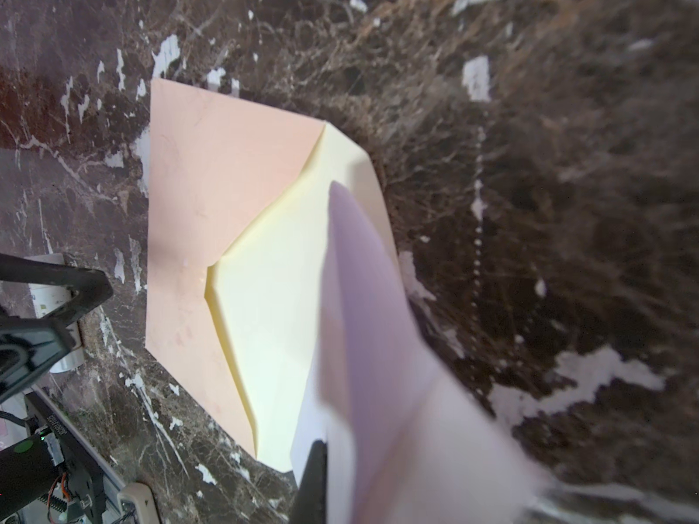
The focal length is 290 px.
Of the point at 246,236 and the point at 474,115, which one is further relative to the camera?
the point at 246,236

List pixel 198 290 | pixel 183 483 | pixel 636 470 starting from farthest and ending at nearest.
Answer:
pixel 183 483, pixel 198 290, pixel 636 470

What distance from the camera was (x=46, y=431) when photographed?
1.022 ft

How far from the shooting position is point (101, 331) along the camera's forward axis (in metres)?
0.228

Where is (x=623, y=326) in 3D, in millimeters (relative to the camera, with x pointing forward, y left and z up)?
(79, -68, -15)

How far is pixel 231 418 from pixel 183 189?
12.1cm

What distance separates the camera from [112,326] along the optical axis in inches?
8.57

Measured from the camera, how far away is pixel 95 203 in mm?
199

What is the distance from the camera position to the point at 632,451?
0.270 ft

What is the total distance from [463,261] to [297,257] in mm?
62

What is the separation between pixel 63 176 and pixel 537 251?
31.7cm

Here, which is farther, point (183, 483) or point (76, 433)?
point (76, 433)

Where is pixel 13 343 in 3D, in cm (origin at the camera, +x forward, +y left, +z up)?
(10.2, 12.8, -2.9)

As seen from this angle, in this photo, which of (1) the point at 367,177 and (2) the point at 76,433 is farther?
(2) the point at 76,433

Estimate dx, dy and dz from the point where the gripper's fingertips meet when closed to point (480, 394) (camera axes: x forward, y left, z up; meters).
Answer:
(0.003, -0.050, 0.011)

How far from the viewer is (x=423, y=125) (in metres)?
0.092

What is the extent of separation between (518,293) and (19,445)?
19.48 inches

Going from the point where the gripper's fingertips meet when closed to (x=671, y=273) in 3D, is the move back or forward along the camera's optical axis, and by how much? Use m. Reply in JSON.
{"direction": "back", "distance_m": 0.020}

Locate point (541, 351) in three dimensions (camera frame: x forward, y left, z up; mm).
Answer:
(88, -54, -24)

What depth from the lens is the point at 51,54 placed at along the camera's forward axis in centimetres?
19.5

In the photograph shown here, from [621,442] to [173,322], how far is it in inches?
7.94

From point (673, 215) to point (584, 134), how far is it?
2.5 cm

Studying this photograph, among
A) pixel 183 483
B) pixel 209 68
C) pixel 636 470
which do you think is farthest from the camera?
pixel 183 483

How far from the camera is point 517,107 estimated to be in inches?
3.19

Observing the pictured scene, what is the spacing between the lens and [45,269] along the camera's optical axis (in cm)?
13.7

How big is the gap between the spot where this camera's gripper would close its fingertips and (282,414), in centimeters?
5.4

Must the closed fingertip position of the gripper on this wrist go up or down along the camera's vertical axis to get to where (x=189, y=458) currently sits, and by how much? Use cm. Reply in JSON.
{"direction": "down", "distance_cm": 7.5}
